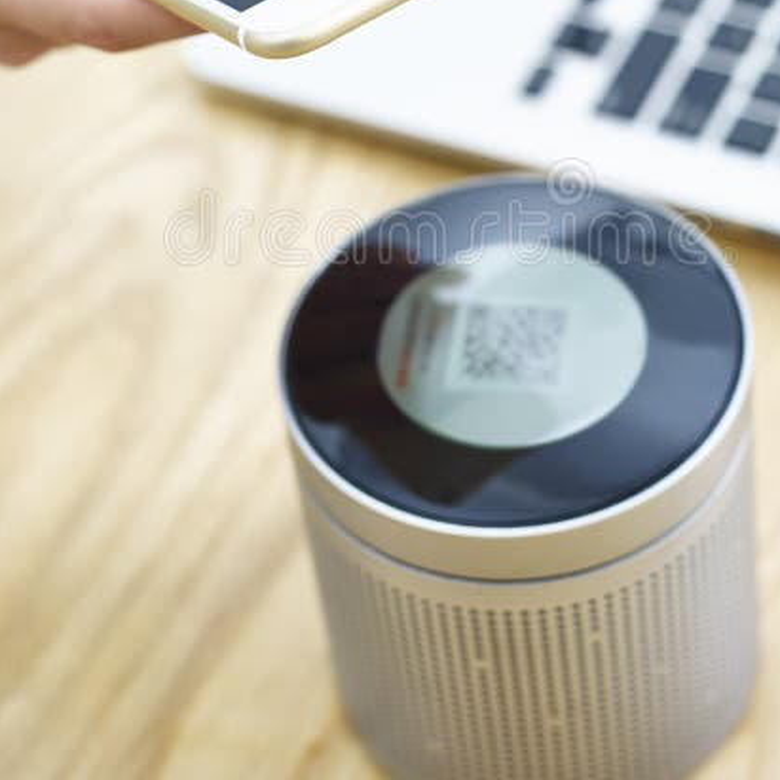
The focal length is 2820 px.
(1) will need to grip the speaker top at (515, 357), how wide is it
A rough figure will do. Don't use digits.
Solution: ninety-two millimetres
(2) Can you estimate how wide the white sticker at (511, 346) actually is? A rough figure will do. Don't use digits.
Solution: fifty-four millimetres
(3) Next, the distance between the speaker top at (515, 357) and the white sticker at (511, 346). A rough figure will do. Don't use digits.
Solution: three millimetres
